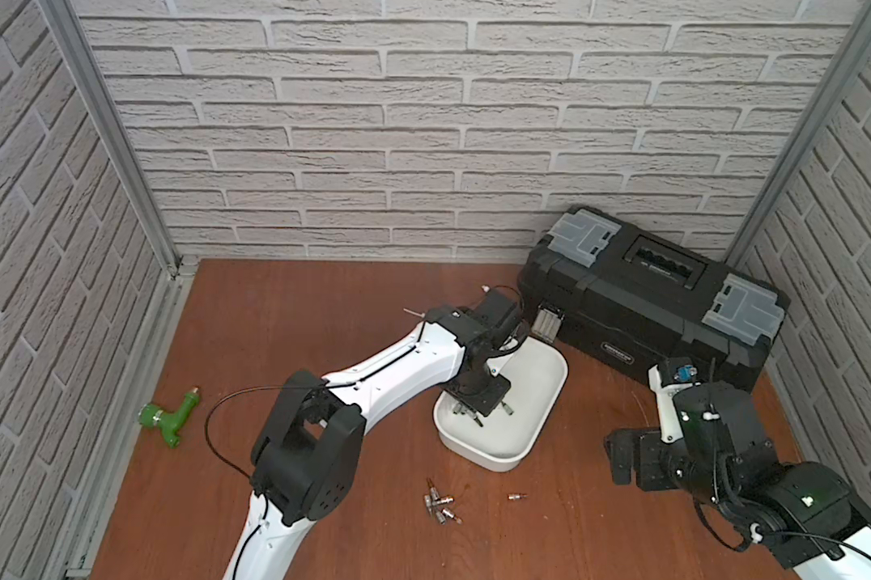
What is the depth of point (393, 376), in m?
0.618
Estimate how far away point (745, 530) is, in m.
0.512
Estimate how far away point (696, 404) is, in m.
0.550
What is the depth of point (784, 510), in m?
0.482
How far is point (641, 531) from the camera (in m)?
0.885
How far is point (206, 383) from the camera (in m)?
1.035
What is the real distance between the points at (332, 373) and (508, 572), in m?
0.451
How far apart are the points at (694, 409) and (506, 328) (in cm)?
28.8
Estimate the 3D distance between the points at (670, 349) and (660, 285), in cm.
10.8
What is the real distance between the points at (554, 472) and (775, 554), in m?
0.443
